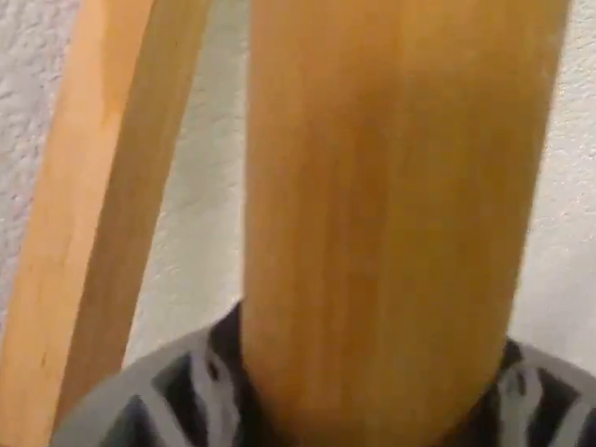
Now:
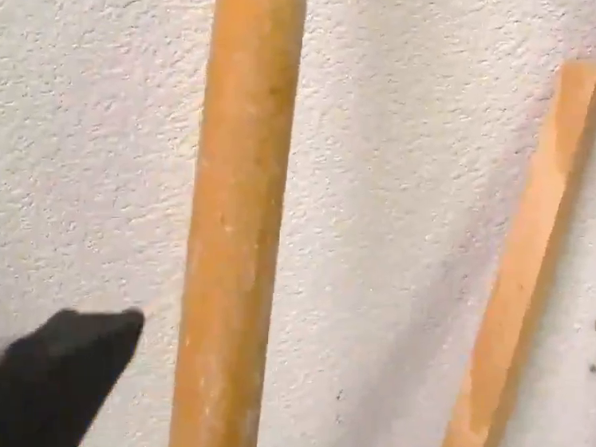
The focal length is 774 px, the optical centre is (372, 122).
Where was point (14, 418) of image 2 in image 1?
on the gripper
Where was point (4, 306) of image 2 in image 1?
out of view
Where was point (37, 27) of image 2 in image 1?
out of view
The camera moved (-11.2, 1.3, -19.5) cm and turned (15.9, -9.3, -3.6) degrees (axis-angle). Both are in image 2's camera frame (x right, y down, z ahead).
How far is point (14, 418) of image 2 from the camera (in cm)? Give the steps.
In image 1: it moves with the camera, so can't triangulate
Estimated depth: about 8.5 cm
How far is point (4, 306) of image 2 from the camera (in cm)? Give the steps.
In image 1: out of view, so can't triangulate
Estimated depth: about 34.0 cm
